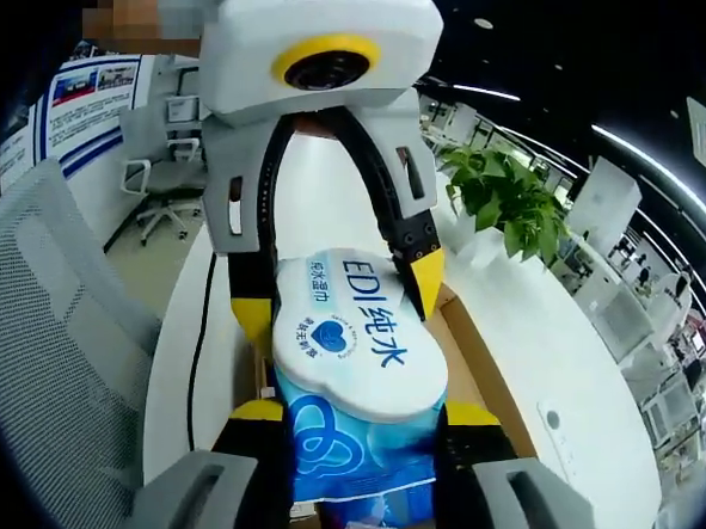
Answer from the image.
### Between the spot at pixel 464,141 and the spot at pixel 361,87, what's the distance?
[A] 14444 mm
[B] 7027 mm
B

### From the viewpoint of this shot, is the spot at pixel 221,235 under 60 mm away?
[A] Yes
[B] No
B

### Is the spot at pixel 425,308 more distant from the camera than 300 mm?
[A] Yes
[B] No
B

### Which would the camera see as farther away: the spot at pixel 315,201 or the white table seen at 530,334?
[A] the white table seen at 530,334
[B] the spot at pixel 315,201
B

